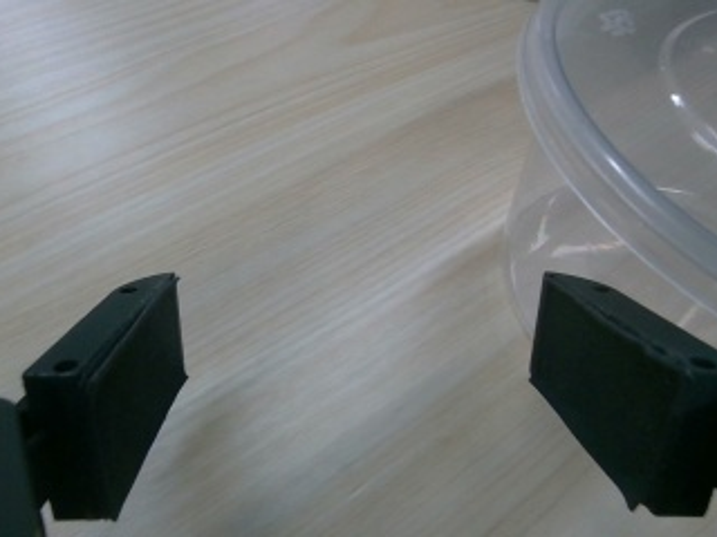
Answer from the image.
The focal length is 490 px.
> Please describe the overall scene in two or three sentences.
Two dark gripper fingers extend into view from the left and right above a pale surface with a wood-grain pattern. At the right edge, a transparent round container with a lid is partly visible. The remainder of the surface in view is mostly empty.
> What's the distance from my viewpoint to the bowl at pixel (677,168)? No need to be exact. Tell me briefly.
The bowl at pixel (677,168) is at a depth of 181 millimeters.
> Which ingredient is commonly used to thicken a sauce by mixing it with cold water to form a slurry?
Cornstarch
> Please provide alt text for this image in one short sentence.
A clear round plastic container stands on a light wood-grain surface beside a dark gripper.
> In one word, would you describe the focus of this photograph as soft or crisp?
Soft
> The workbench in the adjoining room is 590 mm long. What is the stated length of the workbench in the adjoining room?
The workbench is 590 mm long.
